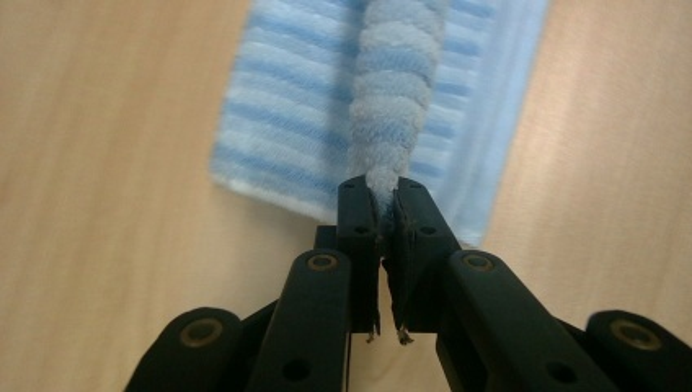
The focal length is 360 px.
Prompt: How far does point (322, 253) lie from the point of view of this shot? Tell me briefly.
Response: The camera is 0.076 meters from point (322, 253).

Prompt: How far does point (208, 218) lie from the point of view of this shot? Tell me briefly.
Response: The camera is 0.178 meters from point (208, 218).

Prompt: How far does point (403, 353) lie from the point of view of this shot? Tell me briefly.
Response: The camera is 0.159 meters from point (403, 353).

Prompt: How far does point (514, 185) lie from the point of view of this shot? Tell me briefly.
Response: The camera is 0.155 meters from point (514, 185).

